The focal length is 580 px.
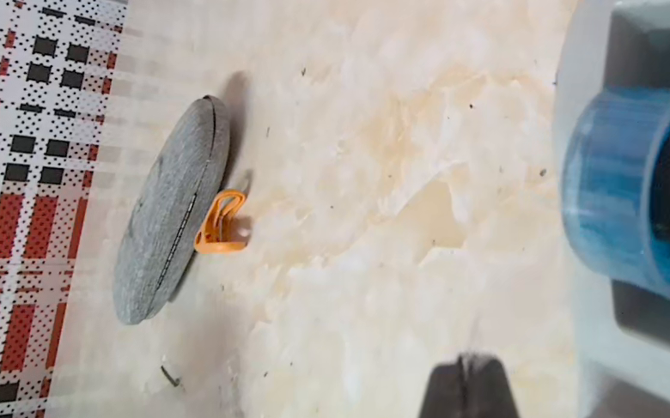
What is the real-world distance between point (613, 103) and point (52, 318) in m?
0.814

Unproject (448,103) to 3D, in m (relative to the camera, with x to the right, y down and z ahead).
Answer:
(0.047, -0.041, 0.232)

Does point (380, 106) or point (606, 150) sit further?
point (380, 106)

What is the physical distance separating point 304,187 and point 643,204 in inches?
9.42

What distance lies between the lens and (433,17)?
24.5cm

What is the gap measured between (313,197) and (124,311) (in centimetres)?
19.8

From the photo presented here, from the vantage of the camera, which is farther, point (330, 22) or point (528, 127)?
point (330, 22)

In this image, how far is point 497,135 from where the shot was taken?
0.680 feet

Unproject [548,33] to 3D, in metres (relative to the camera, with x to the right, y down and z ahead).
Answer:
(0.076, -0.058, 0.189)

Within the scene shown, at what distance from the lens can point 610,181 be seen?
0.339ft

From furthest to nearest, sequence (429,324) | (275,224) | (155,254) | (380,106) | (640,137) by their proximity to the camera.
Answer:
(155,254), (275,224), (380,106), (429,324), (640,137)

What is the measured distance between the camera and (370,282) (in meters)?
0.268

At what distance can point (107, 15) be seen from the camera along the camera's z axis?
2.626ft

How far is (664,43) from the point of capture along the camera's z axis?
0.359 feet

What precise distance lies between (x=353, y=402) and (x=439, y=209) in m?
0.090

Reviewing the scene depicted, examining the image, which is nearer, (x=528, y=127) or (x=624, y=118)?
(x=624, y=118)

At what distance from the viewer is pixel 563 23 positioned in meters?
0.184

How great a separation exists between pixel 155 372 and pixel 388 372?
276 millimetres

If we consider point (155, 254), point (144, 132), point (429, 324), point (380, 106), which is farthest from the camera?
point (144, 132)

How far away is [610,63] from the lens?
115 millimetres

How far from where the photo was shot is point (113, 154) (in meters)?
0.685

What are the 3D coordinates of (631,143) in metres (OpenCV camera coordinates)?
(0.056, -0.011, 0.101)

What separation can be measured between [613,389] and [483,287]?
0.078 metres
